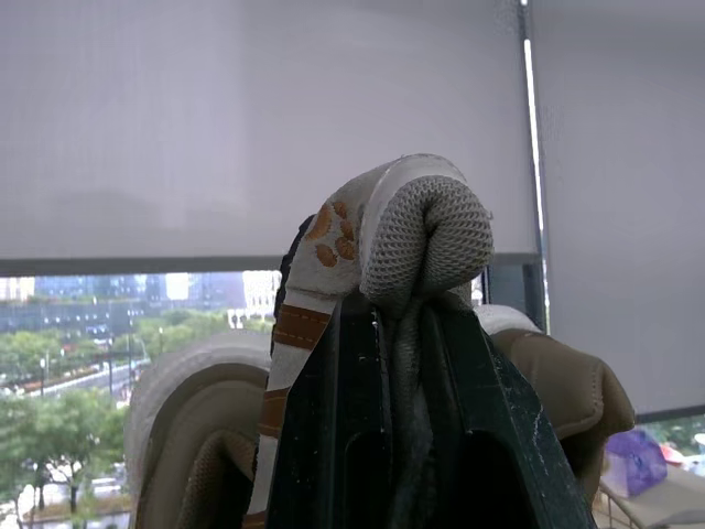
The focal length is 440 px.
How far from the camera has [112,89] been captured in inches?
34.58

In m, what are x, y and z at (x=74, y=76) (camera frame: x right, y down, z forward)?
(-0.554, -0.372, 0.858)

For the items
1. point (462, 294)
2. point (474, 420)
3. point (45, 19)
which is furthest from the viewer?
point (45, 19)

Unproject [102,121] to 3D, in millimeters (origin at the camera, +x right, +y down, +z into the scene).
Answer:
(-506, -287, 874)

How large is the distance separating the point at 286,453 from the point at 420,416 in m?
0.024

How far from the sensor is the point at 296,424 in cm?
6.5

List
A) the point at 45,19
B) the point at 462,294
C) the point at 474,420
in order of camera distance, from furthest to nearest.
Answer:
the point at 45,19, the point at 462,294, the point at 474,420

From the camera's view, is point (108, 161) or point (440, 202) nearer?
point (440, 202)

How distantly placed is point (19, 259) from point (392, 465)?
1.014 m

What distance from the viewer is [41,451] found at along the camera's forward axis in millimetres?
896

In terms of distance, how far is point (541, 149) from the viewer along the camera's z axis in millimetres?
1268

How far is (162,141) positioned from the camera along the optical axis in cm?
90.6

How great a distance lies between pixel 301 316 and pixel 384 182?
1.72 inches

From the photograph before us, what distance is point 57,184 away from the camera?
85.0 cm

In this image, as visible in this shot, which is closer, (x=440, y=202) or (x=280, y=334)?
(x=440, y=202)

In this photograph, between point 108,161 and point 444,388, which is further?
point 108,161

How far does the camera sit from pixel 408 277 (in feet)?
0.263

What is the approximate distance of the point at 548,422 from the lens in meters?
0.065

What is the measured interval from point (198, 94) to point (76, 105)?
23.5 centimetres

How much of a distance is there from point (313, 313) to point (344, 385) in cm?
4.4

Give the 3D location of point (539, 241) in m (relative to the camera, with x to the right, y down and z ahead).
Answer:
(0.527, -0.063, 1.239)

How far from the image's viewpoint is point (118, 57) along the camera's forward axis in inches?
34.64
